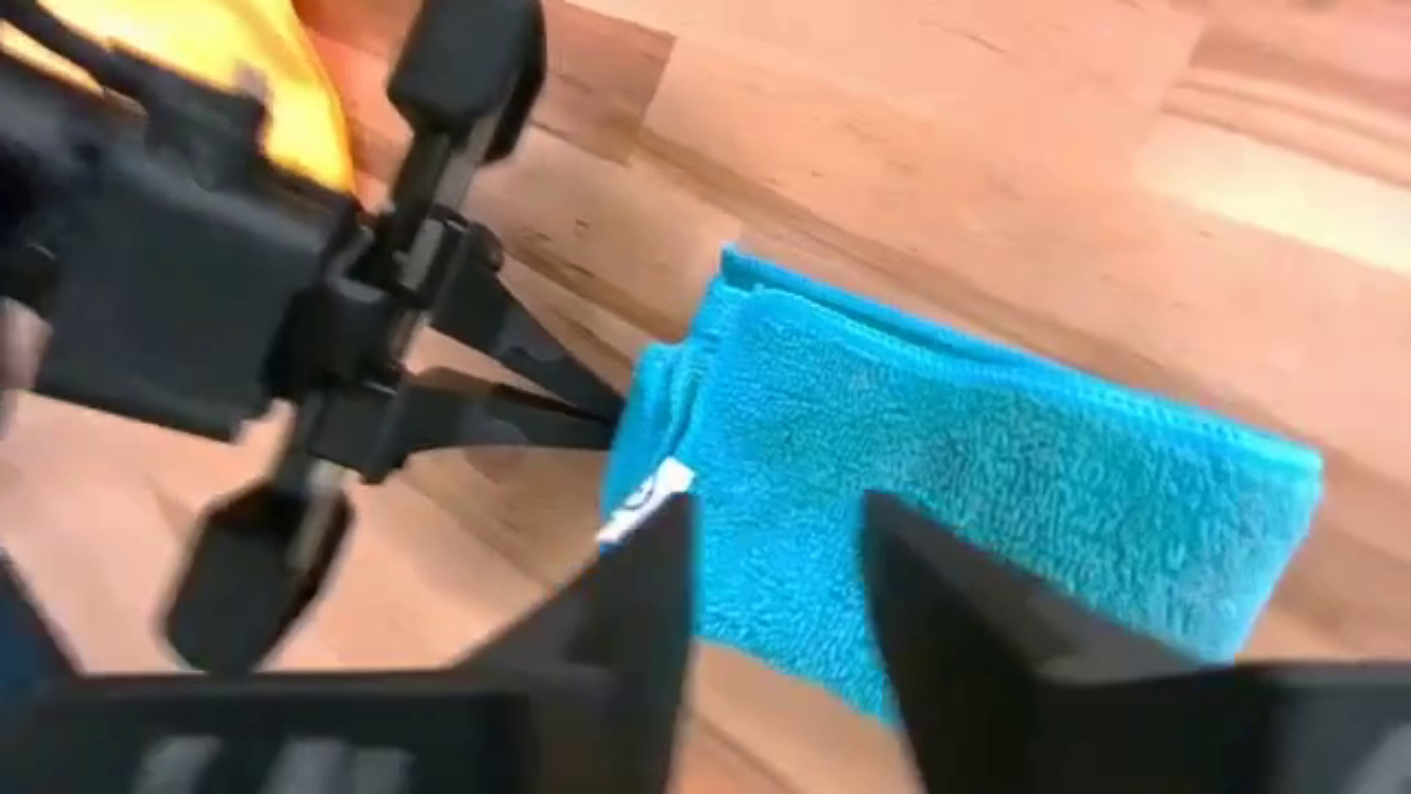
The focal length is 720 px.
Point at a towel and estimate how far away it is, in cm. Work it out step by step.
Location: (821, 398)
Endpoints: (623, 421), (1247, 634)
Apparent size = √((1247 − 623)² + (634 − 421)²) = 659 px
Actual size ≈ 15.2 cm
Depth = focal length × actual size / apparent size = 720 × 15.2 / 659 = 16.6 cm
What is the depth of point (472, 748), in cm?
3.6
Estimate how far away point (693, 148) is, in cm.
22.3
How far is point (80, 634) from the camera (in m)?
0.393
